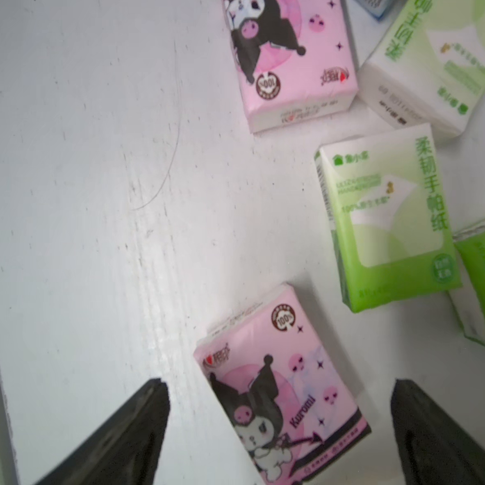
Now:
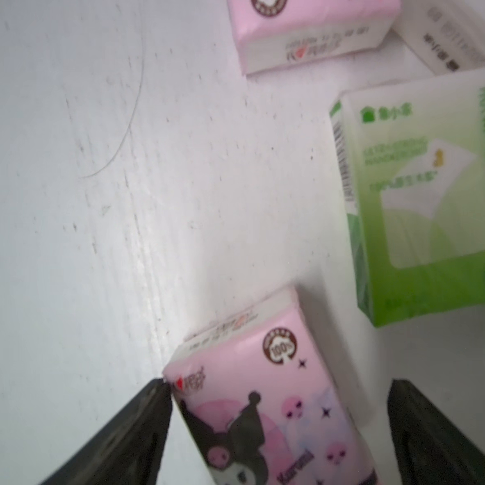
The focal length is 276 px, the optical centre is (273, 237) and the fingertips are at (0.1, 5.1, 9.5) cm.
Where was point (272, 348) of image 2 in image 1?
[278, 319]
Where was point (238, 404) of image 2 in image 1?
[257, 366]
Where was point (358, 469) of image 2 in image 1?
[347, 408]
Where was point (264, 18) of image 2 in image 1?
[265, 100]
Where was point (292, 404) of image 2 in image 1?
[296, 360]
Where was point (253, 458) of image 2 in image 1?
[270, 410]
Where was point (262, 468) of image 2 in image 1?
[277, 416]
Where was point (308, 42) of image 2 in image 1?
[296, 112]
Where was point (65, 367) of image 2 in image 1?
[114, 357]
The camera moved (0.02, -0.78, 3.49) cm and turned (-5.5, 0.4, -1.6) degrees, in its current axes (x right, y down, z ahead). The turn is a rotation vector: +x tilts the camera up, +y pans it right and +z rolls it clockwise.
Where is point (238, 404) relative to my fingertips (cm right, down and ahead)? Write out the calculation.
Same point in image 1: (257, 366)
Lens distortion: small
Without the rotation = (257, 366) rotated by (5.5, -0.4, 1.6) degrees = (253, 335)
Shift in y = 335 − 404 = -69 px
Pixels from centre = 335 − 237 = 98 px
Depth = (focal length × move down − pixels from centre × move ahead) ÷ shift = (276 × (-0.78) − 98 × 3.49) ÷ (-69) = (-215.28 − 342.02) ÷ (-69) = -557.3 ÷ (-69) = 8.1 cm
Right of the camera ≈ -1.0 cm
Down from the camera ≈ 4.5 cm
Offset = (right, down, depth) − fingertips = (-1.0, 4.5, 8.1) − (0.1, 5.1, 9.5) = (-1.1, -0.6, -1.4) cm
Between the fingers? maybe
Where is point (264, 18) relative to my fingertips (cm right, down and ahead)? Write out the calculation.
Same point in image 1: (265, 100)
Lens distortion: small
Without the rotation = (265, 100) rotated by (5.5, -0.4, 1.6) degrees = (267, 65)
Shift in y = 65 − 18 = 47 px
Pixels from centre = 65 − 237 = -172 px
Depth = (focal length × move down − pixels from centre × move ahead) ÷ shift = (276 × (-0.78) − (-172) × 3.49) ÷ 47 = (-215.28 − (-600.28)) ÷ 47 = 385 ÷ 47 = 8.2 cm
Right of the camera ≈ -0.3 cm
Down from the camera ≈ -6.1 cm
Offset = (right, down, depth) − fingertips = (-0.3, -6.1, 8.2) − (0.1, 5.1, 9.5) = (-0.4, -11.2, -1.3) cm
Between the fingers? no
